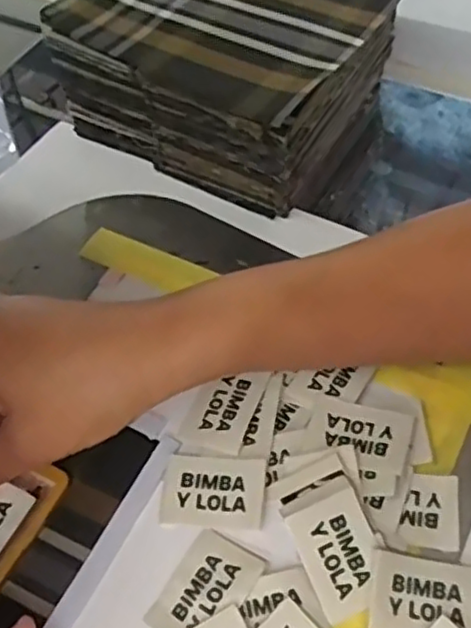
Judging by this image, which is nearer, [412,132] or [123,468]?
[123,468]

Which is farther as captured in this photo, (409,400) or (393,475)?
(409,400)

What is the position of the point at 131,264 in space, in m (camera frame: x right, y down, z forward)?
(-0.062, -0.029, 0.404)

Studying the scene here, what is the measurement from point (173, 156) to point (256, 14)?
0.316 feet

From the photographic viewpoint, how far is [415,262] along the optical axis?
28.8 cm

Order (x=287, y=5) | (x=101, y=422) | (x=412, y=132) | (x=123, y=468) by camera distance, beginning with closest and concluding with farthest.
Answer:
1. (x=101, y=422)
2. (x=123, y=468)
3. (x=287, y=5)
4. (x=412, y=132)

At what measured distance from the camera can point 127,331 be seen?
0.918 ft

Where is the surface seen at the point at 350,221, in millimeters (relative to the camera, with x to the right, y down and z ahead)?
(72, -58, 416)

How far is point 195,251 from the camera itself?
410 mm

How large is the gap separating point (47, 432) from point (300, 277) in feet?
0.409

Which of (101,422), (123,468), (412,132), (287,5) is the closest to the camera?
(101,422)

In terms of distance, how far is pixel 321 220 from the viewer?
417mm

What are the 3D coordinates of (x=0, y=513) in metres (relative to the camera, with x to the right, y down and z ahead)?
(-0.112, 0.095, 0.320)

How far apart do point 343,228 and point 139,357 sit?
0.611ft

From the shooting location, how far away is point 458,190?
1.425 feet

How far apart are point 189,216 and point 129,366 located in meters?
0.174

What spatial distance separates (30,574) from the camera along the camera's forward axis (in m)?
0.305

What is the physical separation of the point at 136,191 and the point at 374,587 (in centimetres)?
28.7

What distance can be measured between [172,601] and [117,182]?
0.896 ft

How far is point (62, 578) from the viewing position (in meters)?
0.302

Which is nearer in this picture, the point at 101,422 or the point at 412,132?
the point at 101,422

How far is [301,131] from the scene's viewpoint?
369 mm

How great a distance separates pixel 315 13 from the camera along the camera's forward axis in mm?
392
